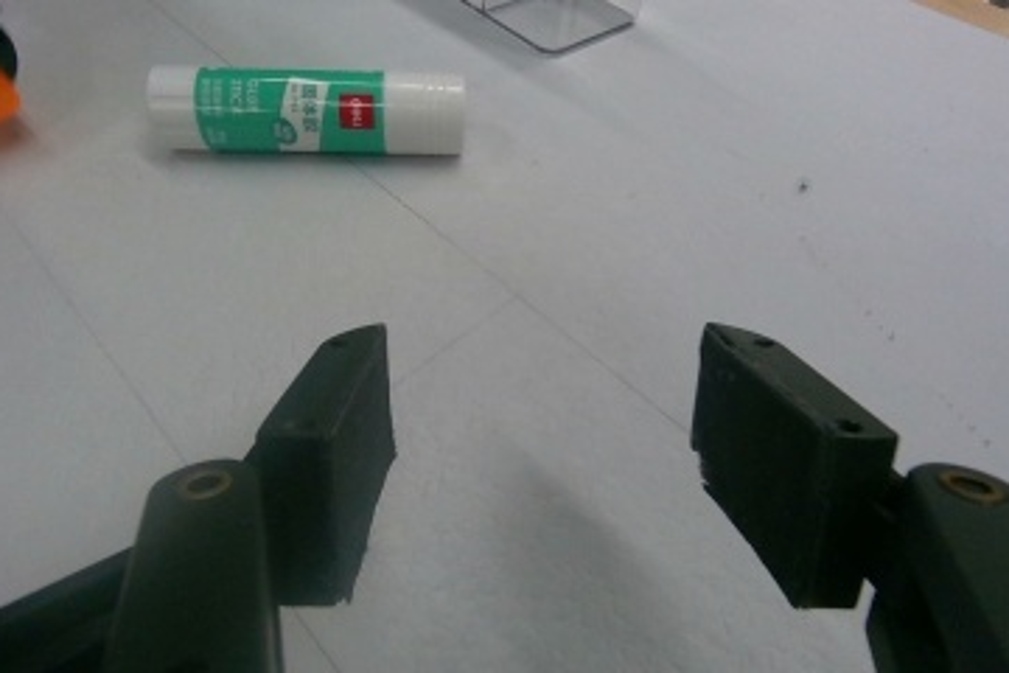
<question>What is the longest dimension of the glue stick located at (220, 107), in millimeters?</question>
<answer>Estimated 95 millimeters.</answer>
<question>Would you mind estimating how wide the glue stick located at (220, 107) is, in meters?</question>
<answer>Close to 0.02 meters.</answer>
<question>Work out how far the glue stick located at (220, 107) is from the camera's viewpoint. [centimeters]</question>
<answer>Around 18 centimeters.</answer>
